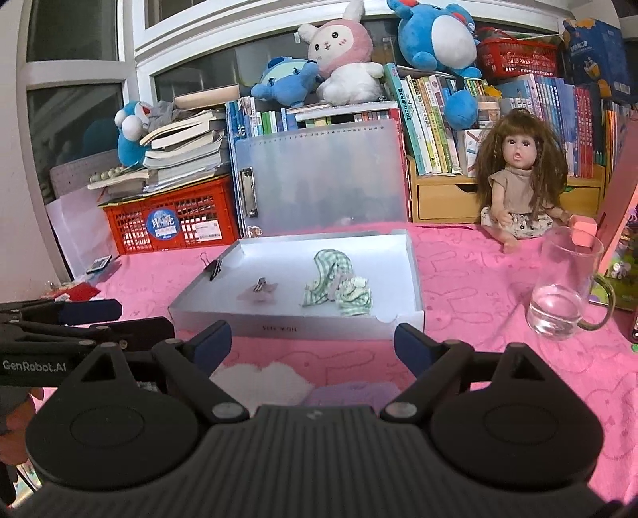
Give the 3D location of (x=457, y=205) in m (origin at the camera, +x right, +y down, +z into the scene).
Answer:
(0.283, -0.096, 0.540)

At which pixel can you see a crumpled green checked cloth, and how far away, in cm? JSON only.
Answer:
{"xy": [335, 283], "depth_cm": 33.8}

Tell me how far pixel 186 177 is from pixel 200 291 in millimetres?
279

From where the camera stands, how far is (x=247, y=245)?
1.742ft

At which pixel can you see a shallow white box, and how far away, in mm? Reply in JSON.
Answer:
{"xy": [294, 327], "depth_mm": 299}

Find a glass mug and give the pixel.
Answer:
(562,291)

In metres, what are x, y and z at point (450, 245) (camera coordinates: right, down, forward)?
(0.224, -0.015, 0.459)

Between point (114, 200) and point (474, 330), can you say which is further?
point (114, 200)

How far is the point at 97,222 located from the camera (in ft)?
2.028

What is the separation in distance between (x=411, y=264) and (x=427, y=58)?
42.3cm

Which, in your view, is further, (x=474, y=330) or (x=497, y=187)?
(x=497, y=187)

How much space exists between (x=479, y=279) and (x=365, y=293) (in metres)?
0.174

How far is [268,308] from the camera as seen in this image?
367 mm

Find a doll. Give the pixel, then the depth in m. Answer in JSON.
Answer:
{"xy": [518, 179], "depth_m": 0.425}

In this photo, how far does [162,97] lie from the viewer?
30.55 inches

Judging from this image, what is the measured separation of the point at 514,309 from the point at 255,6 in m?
0.864

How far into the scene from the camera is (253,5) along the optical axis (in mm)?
565

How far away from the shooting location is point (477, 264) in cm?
39.0

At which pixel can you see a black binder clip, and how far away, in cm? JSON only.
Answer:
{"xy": [214, 266], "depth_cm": 44.0}

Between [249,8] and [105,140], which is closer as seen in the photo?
[249,8]

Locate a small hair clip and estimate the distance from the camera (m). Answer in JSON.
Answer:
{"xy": [260, 285], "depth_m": 0.403}

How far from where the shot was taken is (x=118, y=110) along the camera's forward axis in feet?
2.247

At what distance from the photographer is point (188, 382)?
0.213ft
